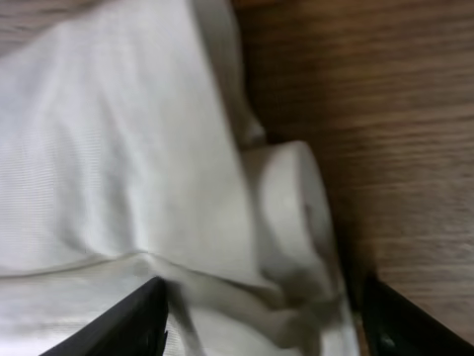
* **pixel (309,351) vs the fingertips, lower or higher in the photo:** lower
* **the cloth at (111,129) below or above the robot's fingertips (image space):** above
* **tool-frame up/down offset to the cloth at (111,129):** up by 4.7 cm
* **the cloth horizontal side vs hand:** left
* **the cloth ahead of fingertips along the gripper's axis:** 1.3 cm
